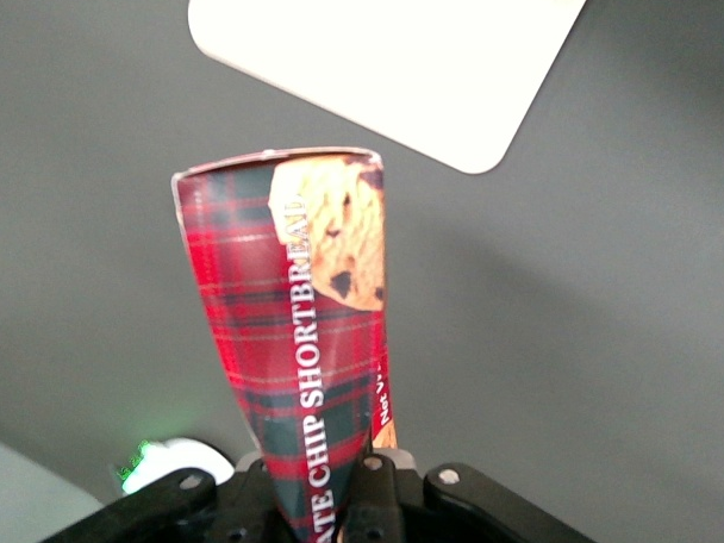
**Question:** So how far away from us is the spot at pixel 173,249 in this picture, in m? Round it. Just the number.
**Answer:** 0.60

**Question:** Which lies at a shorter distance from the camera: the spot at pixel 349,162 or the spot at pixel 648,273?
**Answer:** spot at pixel 349,162

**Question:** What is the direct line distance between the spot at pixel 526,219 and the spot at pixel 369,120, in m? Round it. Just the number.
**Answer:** 0.20

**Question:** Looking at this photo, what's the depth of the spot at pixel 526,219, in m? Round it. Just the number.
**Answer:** 0.49

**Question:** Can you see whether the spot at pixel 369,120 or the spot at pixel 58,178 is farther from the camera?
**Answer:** spot at pixel 58,178

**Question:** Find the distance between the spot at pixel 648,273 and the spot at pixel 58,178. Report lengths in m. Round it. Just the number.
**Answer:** 0.72

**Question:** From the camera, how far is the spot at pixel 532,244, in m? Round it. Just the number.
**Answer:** 0.50

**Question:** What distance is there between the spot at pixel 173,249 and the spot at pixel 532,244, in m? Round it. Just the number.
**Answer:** 0.44

